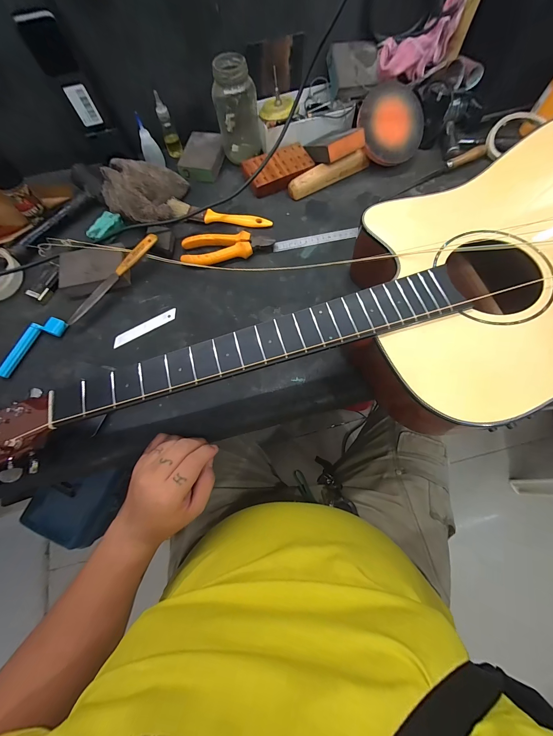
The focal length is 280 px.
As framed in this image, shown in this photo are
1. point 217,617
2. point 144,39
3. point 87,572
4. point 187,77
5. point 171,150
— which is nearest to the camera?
point 217,617

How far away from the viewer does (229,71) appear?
0.419 m

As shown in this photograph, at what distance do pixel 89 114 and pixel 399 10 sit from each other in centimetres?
53.8

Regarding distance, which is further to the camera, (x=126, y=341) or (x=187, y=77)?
(x=187, y=77)

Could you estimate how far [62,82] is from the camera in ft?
1.294

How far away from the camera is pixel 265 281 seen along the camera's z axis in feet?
1.463

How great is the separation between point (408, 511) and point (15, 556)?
1.233 meters

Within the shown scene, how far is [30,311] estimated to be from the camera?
0.439 metres

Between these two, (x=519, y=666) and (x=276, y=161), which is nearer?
(x=276, y=161)

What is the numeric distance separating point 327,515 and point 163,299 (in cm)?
40.7

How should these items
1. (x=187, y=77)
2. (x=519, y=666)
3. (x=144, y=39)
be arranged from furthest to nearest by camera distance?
(x=519, y=666)
(x=187, y=77)
(x=144, y=39)

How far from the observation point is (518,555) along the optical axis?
0.917 m

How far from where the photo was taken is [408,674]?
0.192 metres

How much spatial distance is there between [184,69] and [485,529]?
146.9cm

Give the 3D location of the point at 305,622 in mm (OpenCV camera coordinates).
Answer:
(24, 215, 233)

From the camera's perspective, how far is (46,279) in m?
0.452

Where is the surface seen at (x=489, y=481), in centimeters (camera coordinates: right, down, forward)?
(82.6, 44.1, 107.0)

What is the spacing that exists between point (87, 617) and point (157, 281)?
0.437 m

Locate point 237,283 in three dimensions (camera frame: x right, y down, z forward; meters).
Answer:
(-0.063, -0.137, 0.444)

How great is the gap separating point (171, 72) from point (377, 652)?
0.782 metres

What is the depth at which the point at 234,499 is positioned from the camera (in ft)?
1.650

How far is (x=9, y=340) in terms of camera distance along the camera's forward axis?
0.438 metres
